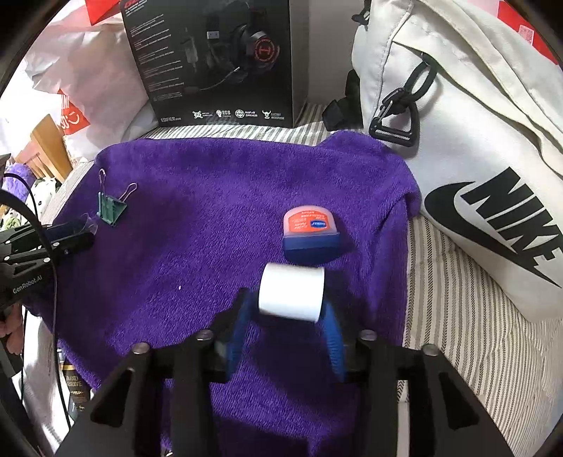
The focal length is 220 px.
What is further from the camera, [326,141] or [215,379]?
[326,141]

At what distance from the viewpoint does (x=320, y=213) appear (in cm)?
13.5

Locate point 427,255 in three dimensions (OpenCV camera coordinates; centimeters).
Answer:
(10.9, 1.3, 14.2)

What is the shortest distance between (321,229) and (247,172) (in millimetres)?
81

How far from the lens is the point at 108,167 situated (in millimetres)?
185

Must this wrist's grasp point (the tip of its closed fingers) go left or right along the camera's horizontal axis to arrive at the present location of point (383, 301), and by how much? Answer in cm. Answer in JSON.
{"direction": "right", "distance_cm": 4.9}

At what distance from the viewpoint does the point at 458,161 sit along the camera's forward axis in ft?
0.30

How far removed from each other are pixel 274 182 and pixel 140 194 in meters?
0.14

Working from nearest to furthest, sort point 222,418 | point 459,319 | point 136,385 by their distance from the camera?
point 136,385
point 222,418
point 459,319

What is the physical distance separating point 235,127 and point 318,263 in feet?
0.65

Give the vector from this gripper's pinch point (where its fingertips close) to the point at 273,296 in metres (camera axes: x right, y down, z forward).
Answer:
(-0.007, -0.008, -0.026)

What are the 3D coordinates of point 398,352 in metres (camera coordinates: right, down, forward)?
(0.043, 0.044, 0.067)

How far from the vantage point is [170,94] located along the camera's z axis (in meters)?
0.20

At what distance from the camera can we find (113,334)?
0.11 m

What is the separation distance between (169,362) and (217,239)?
0.10 meters

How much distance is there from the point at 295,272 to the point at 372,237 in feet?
0.19

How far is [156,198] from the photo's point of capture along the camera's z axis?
0.17 metres

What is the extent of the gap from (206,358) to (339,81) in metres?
0.32

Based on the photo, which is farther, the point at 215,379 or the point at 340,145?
the point at 340,145

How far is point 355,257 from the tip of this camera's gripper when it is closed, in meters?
0.05

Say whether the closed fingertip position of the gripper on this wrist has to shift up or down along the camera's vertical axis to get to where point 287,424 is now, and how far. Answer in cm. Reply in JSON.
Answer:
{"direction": "down", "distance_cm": 6.6}

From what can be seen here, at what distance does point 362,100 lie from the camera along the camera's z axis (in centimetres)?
13.8

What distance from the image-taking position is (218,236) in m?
0.15

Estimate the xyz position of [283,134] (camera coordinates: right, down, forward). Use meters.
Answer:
(-0.004, -0.118, 0.223)

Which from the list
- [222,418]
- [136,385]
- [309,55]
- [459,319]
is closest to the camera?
[136,385]

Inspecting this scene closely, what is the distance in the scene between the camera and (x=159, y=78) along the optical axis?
18.1cm

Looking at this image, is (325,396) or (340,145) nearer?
(325,396)
